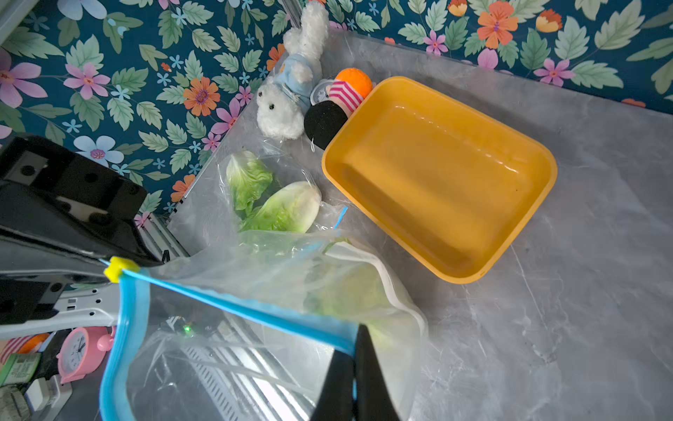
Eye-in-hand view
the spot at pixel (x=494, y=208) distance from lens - 413 millimetres
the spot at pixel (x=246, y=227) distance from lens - 459 millimetres
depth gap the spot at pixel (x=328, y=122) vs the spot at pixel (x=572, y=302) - 135 millimetres
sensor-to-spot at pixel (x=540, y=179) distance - 372 millimetres
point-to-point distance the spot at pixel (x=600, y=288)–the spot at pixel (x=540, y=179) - 166 millimetres
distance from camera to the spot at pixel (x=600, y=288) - 342 millimetres
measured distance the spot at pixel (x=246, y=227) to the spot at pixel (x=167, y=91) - 441 millimetres
